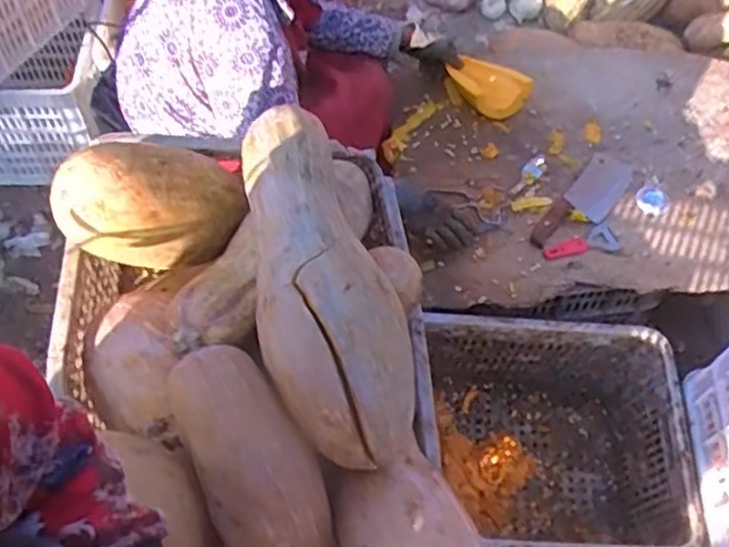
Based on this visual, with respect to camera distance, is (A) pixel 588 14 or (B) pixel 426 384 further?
(A) pixel 588 14

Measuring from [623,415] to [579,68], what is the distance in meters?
0.742

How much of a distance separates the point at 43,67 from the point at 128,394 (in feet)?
2.595

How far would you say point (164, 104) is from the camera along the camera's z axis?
1.089 m

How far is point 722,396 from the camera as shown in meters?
1.044

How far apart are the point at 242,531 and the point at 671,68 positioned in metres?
1.447

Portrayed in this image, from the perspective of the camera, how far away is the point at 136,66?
42.85 inches

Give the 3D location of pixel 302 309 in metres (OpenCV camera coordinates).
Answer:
(-0.056, 0.033, 0.650)

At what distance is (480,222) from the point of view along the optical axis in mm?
1264

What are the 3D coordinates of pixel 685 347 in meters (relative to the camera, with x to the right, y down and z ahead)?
(0.696, 0.161, 1.552)

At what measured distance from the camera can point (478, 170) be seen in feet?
4.507

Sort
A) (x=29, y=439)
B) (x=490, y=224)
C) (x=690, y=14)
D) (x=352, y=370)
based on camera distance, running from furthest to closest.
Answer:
(x=690, y=14), (x=490, y=224), (x=352, y=370), (x=29, y=439)

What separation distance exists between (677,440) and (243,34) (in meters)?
0.894

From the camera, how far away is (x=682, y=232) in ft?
4.302

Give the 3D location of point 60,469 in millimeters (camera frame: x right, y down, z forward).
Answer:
(-149, 96, 352)

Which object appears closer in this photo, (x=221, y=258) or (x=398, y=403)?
(x=398, y=403)

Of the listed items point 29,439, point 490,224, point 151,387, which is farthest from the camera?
point 490,224

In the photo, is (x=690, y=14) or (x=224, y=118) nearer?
(x=224, y=118)

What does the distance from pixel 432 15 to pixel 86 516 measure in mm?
2063

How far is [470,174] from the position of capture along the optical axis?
53.83 inches

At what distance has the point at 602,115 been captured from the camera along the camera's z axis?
1.493 m

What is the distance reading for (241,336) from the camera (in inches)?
28.05

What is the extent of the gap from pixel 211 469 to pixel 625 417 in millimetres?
914
